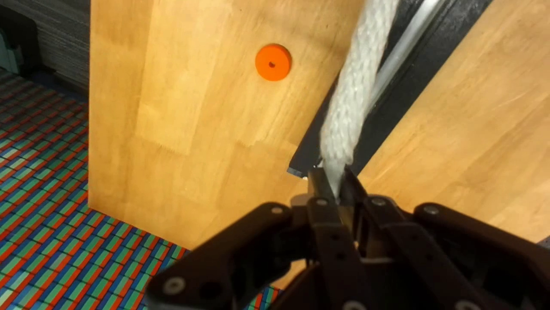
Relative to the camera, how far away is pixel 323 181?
150 millimetres

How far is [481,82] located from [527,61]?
3.7 cm

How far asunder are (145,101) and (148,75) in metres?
0.037

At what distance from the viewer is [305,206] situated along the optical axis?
0.432ft

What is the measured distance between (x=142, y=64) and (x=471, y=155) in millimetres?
385

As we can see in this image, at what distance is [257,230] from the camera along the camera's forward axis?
10.8 centimetres

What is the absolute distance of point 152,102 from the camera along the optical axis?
396 millimetres

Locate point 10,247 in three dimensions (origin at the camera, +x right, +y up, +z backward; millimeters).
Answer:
(-629, -213, -745)

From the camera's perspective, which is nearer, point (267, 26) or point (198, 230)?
point (267, 26)

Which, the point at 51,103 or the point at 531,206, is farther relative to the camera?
the point at 51,103

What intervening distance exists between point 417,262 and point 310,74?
10.67 inches

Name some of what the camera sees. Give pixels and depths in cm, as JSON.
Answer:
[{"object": "groove", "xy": [404, 47], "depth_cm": 24.3}]

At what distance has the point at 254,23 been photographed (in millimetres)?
312

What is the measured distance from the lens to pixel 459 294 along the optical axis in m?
0.072

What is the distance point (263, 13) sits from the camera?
306 millimetres

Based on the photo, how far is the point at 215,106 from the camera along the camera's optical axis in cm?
37.9

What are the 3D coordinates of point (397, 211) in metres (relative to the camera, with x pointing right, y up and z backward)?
(0.047, -0.021, -0.122)

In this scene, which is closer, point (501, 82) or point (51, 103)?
point (501, 82)
